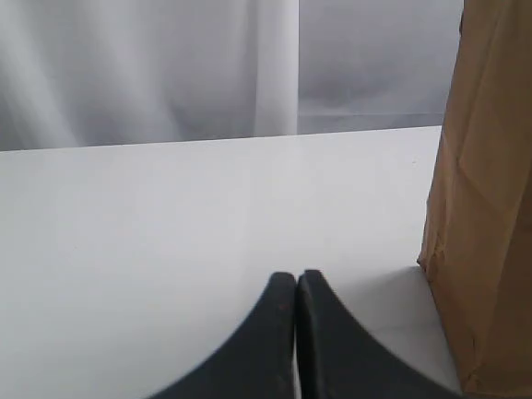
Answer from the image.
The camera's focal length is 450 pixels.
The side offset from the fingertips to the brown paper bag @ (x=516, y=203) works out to 11.2 centimeters to the right.
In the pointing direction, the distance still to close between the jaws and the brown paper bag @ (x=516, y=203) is 11.6 centimeters.
